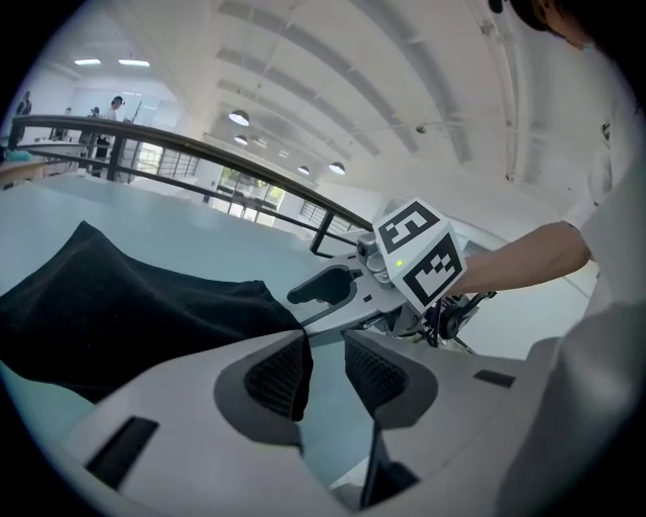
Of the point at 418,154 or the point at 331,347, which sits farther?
the point at 418,154

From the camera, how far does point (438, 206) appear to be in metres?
3.407

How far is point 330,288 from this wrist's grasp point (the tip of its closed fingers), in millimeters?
109

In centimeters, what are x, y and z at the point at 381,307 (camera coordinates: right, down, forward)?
(5.2, 4.8, 13.3)

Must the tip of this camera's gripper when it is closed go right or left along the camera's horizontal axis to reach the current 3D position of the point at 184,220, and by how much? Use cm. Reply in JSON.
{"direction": "left", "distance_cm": 44.9}

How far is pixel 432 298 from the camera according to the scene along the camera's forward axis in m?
0.126

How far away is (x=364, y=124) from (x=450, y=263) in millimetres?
5338

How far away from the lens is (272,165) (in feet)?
20.498

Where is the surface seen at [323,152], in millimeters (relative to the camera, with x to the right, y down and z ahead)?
(-80, -4563, 6040)

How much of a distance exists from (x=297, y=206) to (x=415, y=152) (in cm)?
538.2

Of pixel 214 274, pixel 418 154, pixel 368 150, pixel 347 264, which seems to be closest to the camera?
pixel 347 264

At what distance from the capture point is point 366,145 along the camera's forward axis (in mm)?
4592

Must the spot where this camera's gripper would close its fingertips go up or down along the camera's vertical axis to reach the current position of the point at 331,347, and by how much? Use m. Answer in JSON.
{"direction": "down", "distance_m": 0.098}

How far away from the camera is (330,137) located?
4.895 m

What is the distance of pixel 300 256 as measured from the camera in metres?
0.562

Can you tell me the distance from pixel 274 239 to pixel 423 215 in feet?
1.846

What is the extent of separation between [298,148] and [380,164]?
12.321 feet

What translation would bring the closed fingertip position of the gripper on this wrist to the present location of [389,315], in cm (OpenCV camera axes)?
(5.8, 0.9, 3.6)

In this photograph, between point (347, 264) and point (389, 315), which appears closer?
point (389, 315)

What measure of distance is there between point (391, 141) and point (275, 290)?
5.446 metres

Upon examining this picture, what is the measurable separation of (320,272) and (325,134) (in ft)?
21.189

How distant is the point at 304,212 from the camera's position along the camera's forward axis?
7337 millimetres

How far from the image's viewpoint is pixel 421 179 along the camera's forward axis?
379.8 cm

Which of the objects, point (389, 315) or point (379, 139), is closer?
point (389, 315)

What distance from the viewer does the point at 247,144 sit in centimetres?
534.3

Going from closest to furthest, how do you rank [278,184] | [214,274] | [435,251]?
[435,251], [214,274], [278,184]

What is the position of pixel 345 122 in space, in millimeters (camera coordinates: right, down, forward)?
(635, -4144, 3848)
